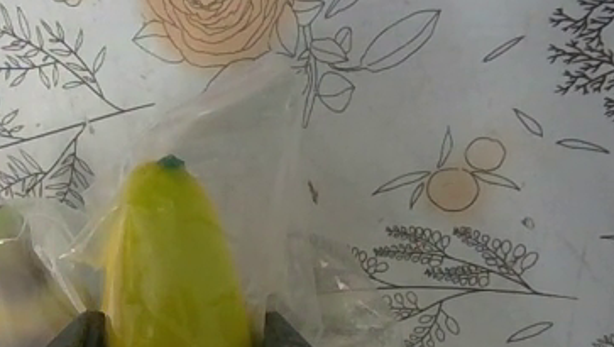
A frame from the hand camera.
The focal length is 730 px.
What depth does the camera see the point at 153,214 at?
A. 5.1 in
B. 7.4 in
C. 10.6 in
A
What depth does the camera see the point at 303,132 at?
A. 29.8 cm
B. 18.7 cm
B
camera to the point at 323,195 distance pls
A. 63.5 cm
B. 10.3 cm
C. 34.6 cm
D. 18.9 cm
D
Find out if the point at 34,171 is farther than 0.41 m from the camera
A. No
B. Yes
A
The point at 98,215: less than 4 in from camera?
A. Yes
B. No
B
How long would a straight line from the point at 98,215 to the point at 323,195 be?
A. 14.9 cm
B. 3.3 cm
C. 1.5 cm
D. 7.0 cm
D
